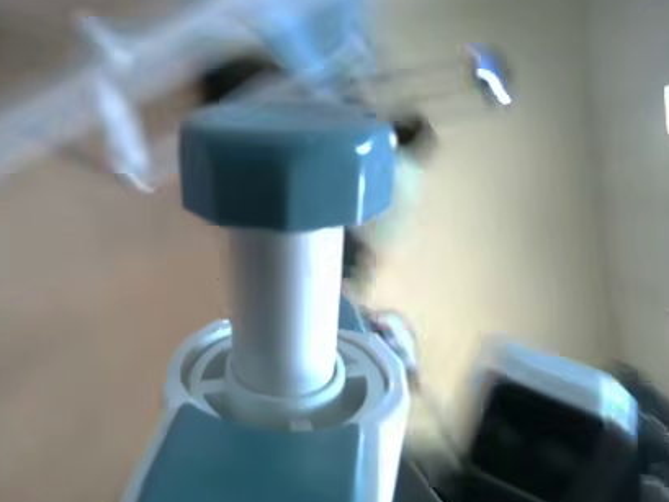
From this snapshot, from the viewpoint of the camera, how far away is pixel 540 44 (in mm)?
2545

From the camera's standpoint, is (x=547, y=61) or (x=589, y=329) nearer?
(x=547, y=61)

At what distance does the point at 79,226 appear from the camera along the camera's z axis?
451mm

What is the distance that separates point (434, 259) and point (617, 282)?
97.3 centimetres

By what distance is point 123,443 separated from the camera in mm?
468

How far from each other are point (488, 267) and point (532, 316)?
1.279ft

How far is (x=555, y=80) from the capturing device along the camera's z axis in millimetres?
2608

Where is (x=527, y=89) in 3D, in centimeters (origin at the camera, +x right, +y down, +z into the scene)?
(88.0, -74.9, 260.9)

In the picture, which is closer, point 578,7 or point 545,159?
point 578,7

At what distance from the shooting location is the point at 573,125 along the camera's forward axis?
8.806ft

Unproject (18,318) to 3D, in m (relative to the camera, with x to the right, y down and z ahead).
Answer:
(-0.226, 0.048, 0.351)

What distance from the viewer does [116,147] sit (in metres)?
0.55

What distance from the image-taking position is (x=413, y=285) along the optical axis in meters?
2.73

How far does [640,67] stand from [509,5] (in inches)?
24.07

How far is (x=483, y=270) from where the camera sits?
112.12 inches

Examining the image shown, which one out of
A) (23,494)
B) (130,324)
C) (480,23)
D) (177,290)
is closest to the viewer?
(23,494)

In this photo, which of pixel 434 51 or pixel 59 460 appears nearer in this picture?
pixel 59 460

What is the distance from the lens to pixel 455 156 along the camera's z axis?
264.4cm

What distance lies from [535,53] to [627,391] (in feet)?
8.71

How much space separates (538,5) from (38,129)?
2.64 m

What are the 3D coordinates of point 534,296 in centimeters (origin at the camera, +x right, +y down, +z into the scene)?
(102.9, 24.2, 294.0)

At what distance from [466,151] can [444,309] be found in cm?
79.9

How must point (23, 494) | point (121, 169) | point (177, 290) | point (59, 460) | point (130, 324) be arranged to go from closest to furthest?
point (23, 494), point (59, 460), point (130, 324), point (121, 169), point (177, 290)
